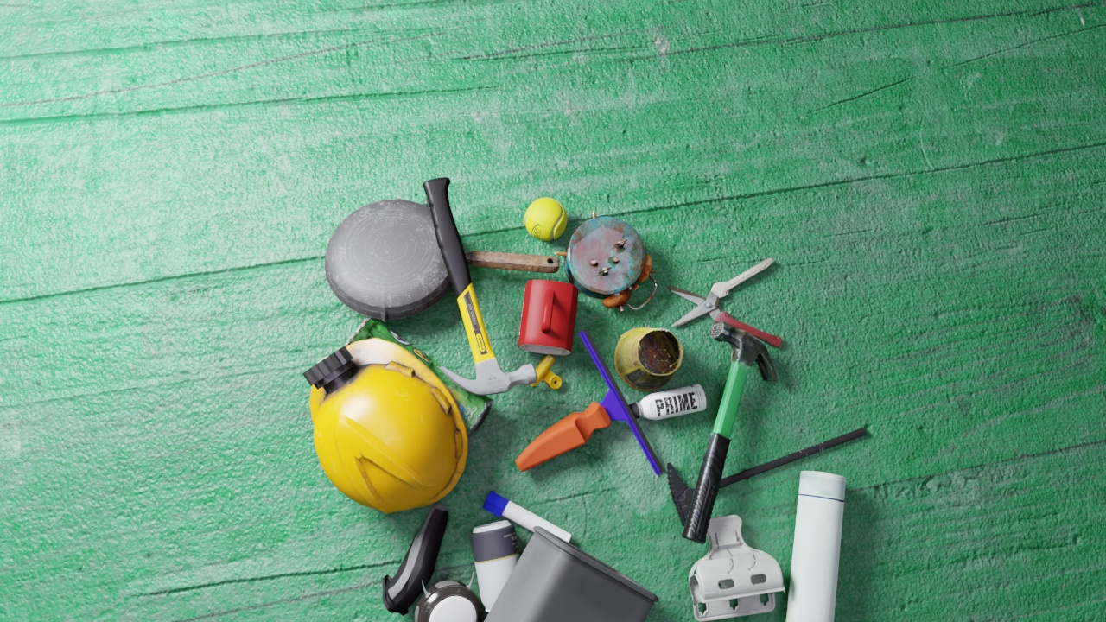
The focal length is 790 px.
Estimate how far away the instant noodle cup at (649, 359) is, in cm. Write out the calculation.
Edge pixels: (613, 358), (682, 358)
Actual size across the view ~ 10.2 cm
Size in pixels = 682 - 613 = 69 px
Distance from the camera = focal length * actual size / size in pixels = 790 * 10.2 / 69 = 116.8 cm
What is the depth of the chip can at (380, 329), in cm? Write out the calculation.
Edge pixels: (358, 326), (484, 420)
Actual size across the view ~ 22.8 cm
Size in pixels = sqrt((484 - 358)**2 + (420 - 326)**2) = 157 px
Distance from the camera = focal length * actual size / size in pixels = 790 * 22.8 / 157 = 114.7 cm
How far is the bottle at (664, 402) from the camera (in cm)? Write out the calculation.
Edge pixels: (631, 411), (706, 396)
Actual size across the view ~ 11.4 cm
Size in pixels = sqrt((706 - 631)**2 + (411 - 396)**2) = 76 px
Distance from the camera = focal length * actual size / size in pixels = 790 * 11.4 / 76 = 118.5 cm
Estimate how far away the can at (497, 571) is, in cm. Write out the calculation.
Edge pixels: (479, 525), (490, 610)
Actual size across the view ~ 12.0 cm
Size in pixels = sqrt((490 - 479)**2 + (610 - 525)**2) = 86 px
Distance from the camera = focal length * actual size / size in pixels = 790 * 12.0 / 86 = 110.2 cm
